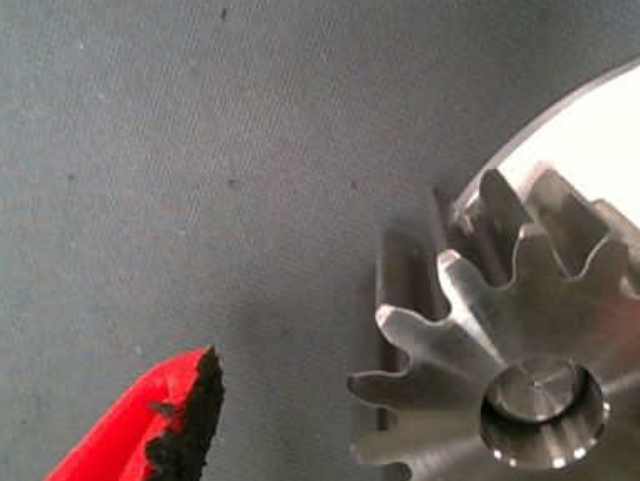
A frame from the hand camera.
(1) Given 6 cm, is the spot at (x=245, y=342) nearer the camera than that?
Solution: no
(2) What is the depth value of the spot at (x=573, y=379)?
Solution: 8.9 cm
(3) If you measured straight from the spot at (x=278, y=190) to the spot at (x=20, y=344) with a ruler, what would you get?
Solution: 5.8 cm
(4) Find the depth of the spot at (x=278, y=190).
Solution: 11.8 cm
(5) Depth estimate for the spot at (x=335, y=124), please.
Solution: 11.3 cm
(6) Find which of the spot at (x=441, y=213) and the spot at (x=20, y=344) lies farther from the camera.
Solution: the spot at (x=20, y=344)
(7) how far is it the spot at (x=335, y=124) to the spot at (x=245, y=342)
Solution: 4.5 cm
